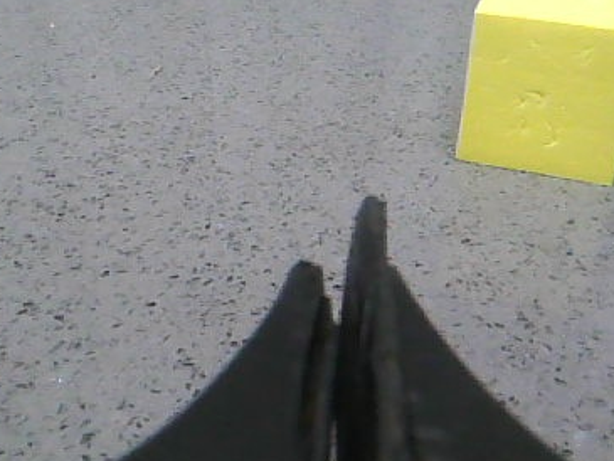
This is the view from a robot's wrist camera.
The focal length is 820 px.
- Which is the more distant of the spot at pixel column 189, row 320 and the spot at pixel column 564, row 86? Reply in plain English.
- I think the spot at pixel column 564, row 86.
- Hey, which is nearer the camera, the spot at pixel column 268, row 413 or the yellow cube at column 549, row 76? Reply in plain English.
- That's the spot at pixel column 268, row 413.
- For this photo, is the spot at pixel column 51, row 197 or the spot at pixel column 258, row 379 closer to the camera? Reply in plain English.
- The spot at pixel column 258, row 379 is closest.
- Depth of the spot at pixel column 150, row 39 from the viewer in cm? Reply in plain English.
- I'd estimate 42.4cm.
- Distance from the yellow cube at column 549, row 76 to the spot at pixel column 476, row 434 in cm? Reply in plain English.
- Looks like 23.7cm.
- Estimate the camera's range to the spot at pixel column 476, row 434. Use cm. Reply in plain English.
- Around 7.7cm.
